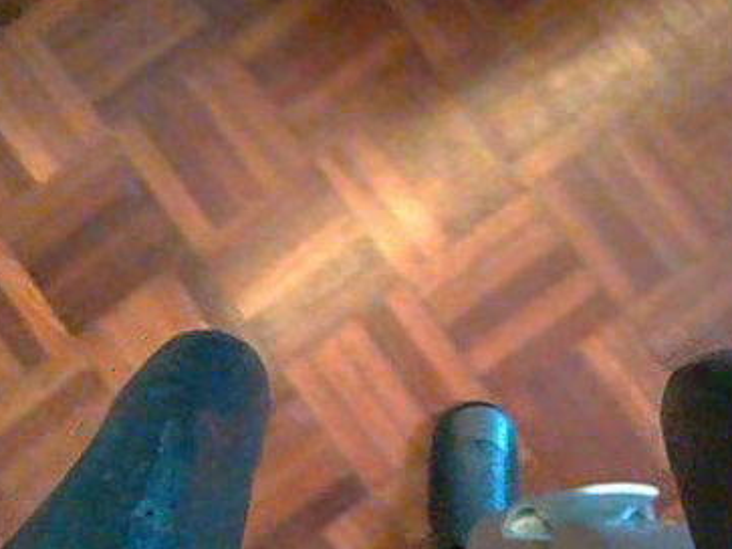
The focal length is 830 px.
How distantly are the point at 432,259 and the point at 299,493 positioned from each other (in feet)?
0.729

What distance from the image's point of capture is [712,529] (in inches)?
3.46

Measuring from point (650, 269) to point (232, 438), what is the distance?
63.0cm

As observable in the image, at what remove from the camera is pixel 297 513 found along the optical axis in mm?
660

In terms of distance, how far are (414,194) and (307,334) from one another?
0.146 m

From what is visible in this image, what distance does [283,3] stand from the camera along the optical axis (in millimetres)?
708

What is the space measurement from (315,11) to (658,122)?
0.989ft

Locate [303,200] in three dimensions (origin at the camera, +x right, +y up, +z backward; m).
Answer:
(-0.052, 0.060, -0.691)

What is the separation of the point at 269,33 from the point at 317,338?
26.0cm

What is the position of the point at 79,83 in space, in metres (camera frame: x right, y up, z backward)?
(-0.242, 0.160, -0.715)

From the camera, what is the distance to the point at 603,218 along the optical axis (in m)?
0.670

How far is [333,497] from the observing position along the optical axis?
0.660 metres

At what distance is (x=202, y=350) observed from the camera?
0.307ft

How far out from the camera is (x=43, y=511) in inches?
2.57

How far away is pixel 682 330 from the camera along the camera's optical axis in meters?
0.656

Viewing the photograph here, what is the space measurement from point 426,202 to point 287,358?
0.173m

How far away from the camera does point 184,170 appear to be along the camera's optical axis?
701 mm

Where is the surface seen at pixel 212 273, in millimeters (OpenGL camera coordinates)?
(-127, 0, -690)
